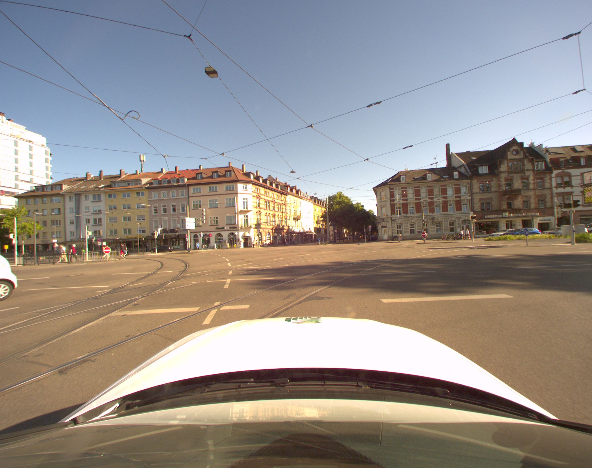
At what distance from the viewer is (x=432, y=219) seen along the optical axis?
142ft

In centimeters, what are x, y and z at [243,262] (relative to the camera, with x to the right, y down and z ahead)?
(-363, 186, 1417)

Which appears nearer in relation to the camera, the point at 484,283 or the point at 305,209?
the point at 484,283

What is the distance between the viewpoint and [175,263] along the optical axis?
1537cm

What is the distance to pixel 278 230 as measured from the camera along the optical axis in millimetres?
59590

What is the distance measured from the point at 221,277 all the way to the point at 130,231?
54758 mm

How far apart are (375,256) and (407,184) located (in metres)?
35.6

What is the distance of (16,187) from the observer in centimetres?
7142

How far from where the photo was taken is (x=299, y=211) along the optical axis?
2904 inches

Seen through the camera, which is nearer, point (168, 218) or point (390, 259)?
point (390, 259)

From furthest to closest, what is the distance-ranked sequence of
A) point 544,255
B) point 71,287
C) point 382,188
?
1. point 382,188
2. point 544,255
3. point 71,287

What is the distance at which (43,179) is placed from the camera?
78.4m

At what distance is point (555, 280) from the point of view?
20.1ft

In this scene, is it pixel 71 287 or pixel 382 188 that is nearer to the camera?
pixel 71 287

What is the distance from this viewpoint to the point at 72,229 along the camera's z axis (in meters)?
52.0

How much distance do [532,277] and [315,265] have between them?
765 cm

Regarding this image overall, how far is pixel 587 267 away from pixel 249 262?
14529 mm

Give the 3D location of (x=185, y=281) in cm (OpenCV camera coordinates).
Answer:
(-428, 180, 829)

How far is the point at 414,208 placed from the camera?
44042mm

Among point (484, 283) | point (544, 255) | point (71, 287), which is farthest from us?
point (544, 255)

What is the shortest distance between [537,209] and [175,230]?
71.6m

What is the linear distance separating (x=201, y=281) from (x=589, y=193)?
2767 cm

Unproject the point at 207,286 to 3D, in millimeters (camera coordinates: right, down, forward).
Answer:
(-2967, 1694, 7059)
